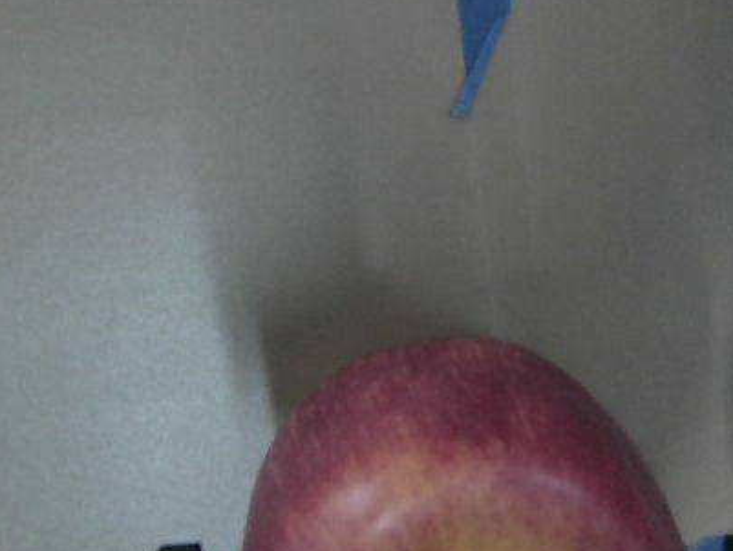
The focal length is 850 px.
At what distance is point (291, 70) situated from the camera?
16.1 cm

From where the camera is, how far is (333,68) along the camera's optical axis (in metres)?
0.16

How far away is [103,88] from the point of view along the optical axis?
0.16 metres

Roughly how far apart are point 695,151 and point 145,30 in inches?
4.22

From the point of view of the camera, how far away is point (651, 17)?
0.512 ft

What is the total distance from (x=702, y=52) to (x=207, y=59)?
93 mm

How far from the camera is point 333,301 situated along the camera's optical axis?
17.0 cm

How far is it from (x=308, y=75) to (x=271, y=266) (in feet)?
0.12

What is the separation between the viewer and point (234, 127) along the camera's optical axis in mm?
163

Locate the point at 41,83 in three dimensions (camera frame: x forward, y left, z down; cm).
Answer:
(16.3, 6.2, -3.7)

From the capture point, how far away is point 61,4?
0.16m

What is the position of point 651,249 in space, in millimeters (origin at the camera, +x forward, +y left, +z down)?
(166, -56, -5)

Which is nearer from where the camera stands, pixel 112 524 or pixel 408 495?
pixel 408 495

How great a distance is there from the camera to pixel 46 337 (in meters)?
0.17

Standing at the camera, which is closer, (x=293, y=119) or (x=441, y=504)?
(x=441, y=504)

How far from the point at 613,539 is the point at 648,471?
6.4 centimetres

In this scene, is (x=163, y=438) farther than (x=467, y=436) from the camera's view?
Yes

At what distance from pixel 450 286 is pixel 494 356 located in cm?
2.3

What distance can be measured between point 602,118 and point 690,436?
2.68 inches

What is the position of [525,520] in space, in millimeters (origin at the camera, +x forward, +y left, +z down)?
(114, -21, 33)

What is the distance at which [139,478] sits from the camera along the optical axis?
18.0 cm

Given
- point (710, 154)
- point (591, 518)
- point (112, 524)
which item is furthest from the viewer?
point (112, 524)

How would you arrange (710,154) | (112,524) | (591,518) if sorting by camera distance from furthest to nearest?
(112,524) > (710,154) > (591,518)
